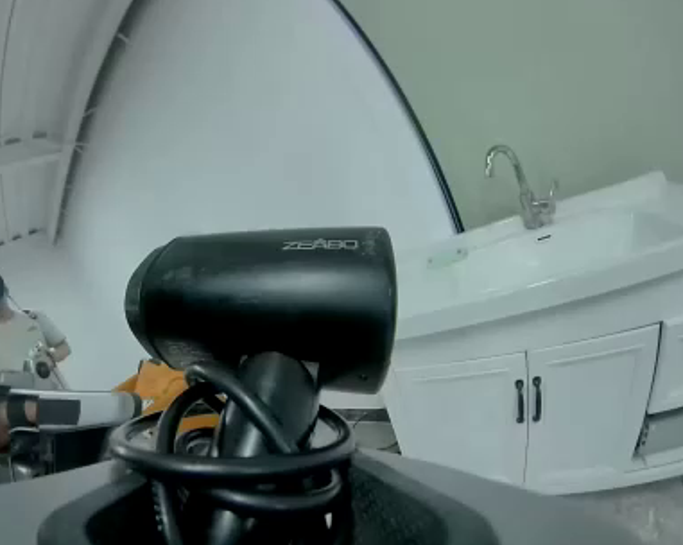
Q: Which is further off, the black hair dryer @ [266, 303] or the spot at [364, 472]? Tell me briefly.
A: Farther: the black hair dryer @ [266, 303]
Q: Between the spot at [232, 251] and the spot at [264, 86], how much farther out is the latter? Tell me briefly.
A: Estimated 34.5 inches.
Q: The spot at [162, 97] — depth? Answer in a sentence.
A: It's 45.9 inches away.
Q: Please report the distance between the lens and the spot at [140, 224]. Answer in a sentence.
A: That's 62.6 inches.
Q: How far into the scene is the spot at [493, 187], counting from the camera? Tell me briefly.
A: Depth: 37.5 inches.
